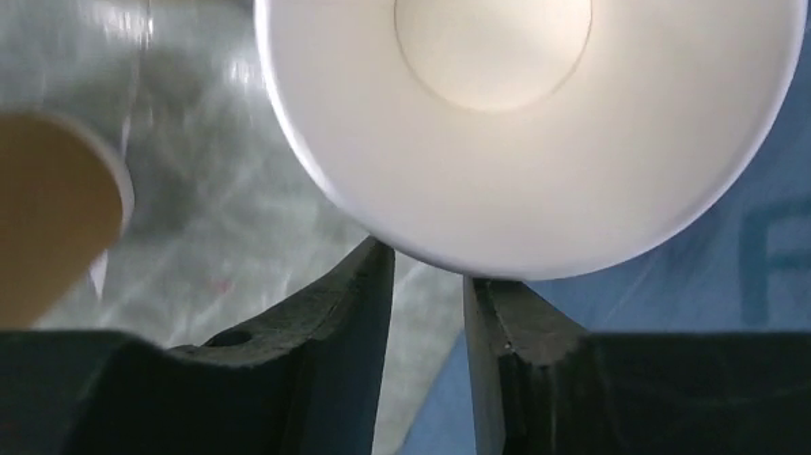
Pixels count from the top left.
Prompt: lateral offset of the small tan kraft paper cup at (52, 211) from the gripper fingers?
1. 11.8cm left
2. 11.8cm right
Response: 1

Prompt: Estimate how far from the lens the small tan kraft paper cup at (52, 211) is.
1. 10.3cm
2. 16.6cm
Response: 2

